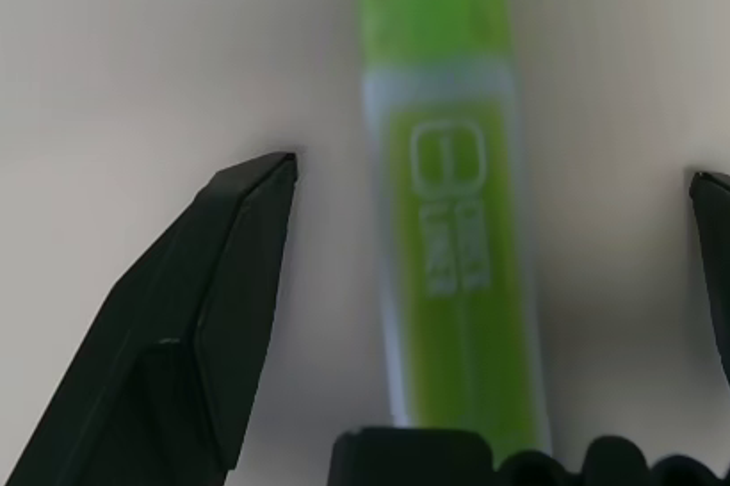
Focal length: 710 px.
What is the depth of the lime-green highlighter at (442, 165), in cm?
11.3
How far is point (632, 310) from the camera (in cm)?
11.7
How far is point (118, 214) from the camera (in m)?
0.12
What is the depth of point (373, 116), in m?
0.11
